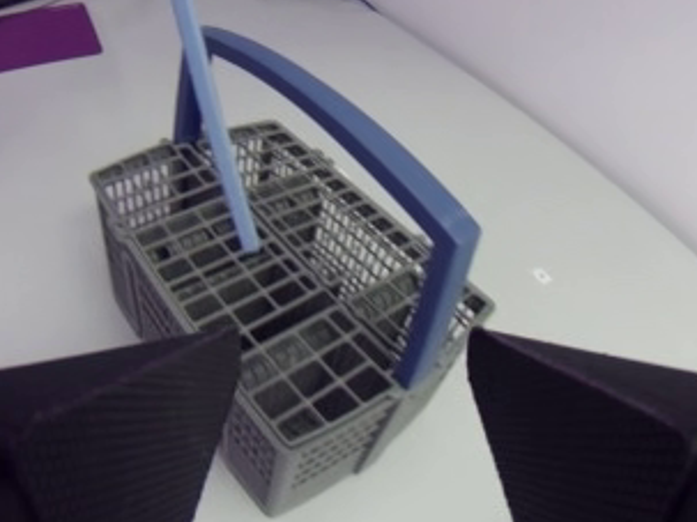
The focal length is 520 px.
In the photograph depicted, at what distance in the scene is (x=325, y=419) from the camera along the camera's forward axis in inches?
9.02

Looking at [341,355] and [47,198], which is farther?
[47,198]

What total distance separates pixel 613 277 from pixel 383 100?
1.268ft

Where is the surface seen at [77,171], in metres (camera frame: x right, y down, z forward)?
(-0.276, -0.085, 0.474)

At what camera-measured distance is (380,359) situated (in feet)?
0.820

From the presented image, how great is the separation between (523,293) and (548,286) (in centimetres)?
3.3

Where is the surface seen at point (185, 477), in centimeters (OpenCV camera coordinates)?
(-3.0, 4.0, 8.7)

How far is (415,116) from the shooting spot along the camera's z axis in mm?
678

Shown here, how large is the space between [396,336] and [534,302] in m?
0.259

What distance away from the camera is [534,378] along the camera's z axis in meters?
0.082

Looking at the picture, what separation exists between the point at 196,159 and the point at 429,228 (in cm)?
19.4

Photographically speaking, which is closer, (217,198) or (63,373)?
(63,373)

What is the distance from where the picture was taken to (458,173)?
59.8 centimetres

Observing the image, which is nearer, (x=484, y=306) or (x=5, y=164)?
(x=484, y=306)

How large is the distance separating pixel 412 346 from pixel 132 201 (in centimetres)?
20.1

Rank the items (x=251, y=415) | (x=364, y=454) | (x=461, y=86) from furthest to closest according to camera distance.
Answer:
(x=461, y=86)
(x=364, y=454)
(x=251, y=415)

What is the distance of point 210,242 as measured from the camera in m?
0.278

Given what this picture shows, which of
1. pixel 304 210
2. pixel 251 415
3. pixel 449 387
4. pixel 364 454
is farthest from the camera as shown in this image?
pixel 449 387

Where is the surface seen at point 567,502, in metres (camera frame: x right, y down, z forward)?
(0.033, 0.038, 0.070)

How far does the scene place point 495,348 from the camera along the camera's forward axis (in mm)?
98

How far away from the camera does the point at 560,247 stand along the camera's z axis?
0.536 m

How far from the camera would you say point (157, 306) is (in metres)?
0.281

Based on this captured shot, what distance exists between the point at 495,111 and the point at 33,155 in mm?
629
